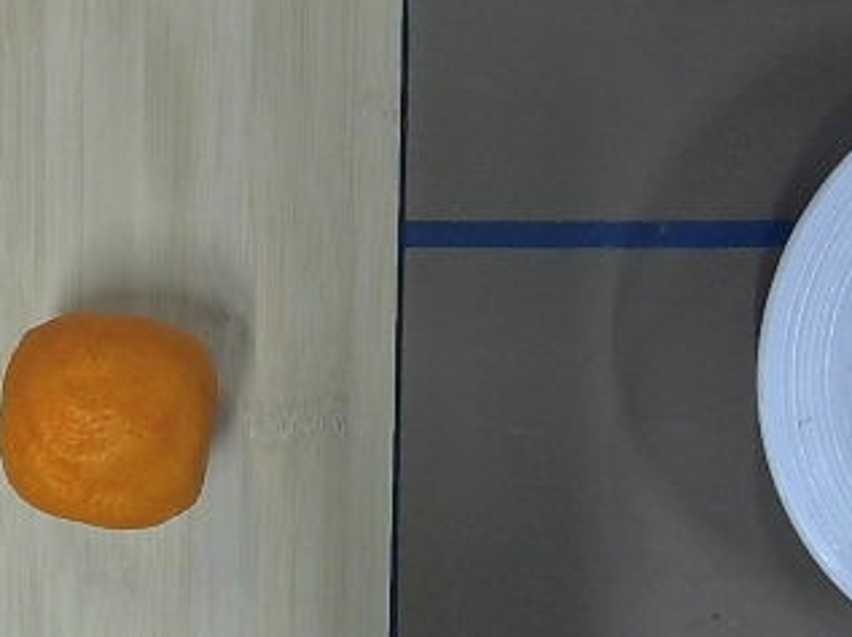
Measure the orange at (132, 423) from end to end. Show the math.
Physical size ~ 6.8 cm
Edges: (0, 405), (210, 435)
Apparent size = sqrt((210 - 0)**2 + (435 - 405)**2) = 212 px
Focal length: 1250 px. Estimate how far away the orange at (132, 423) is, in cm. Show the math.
Depth = focal length * physical size / apparent size = 1250 * 6.8 / 212 = 40.1 cm
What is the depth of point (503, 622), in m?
0.475
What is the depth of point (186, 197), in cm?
45.1
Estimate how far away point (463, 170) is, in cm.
45.9
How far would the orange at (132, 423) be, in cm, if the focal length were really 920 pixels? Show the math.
Depth = focal length * physical size / apparent size = 920 * 6.8 / 212 = 29.5 cm
